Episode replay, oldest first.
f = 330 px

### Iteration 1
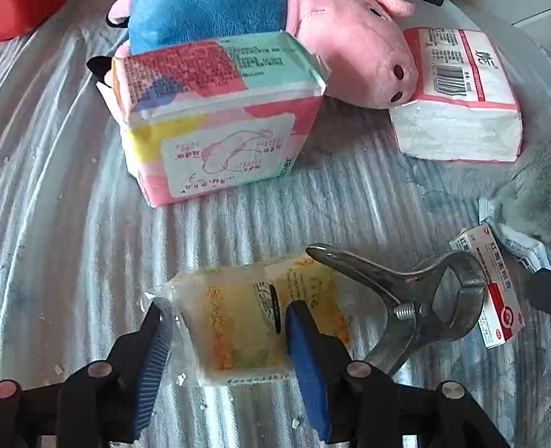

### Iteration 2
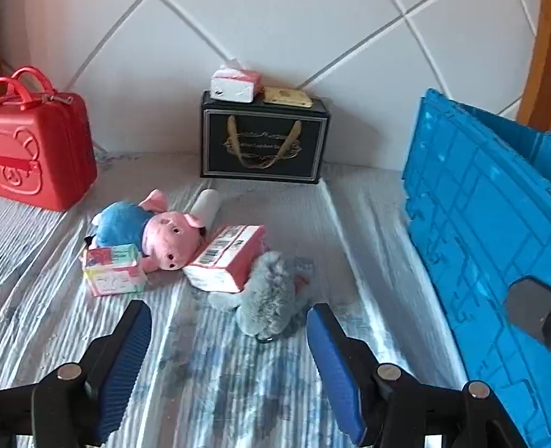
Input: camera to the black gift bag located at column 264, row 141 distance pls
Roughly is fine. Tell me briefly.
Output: Close to 28 in.
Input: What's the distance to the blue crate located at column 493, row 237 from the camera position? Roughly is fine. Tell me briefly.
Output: Approximately 14 in.
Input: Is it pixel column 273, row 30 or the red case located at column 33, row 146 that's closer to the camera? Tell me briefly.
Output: It looks like the red case located at column 33, row 146 is nearer.
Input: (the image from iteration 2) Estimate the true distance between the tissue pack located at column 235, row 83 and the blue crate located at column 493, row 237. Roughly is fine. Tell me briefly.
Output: Approximately 22 in.
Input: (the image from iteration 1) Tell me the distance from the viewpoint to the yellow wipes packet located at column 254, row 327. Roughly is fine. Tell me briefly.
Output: Around 5 in.
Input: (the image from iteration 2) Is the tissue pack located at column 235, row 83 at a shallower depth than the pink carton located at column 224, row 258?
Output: no
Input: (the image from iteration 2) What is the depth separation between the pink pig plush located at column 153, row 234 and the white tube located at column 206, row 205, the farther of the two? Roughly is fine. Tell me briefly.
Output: Depth difference is 5 in.
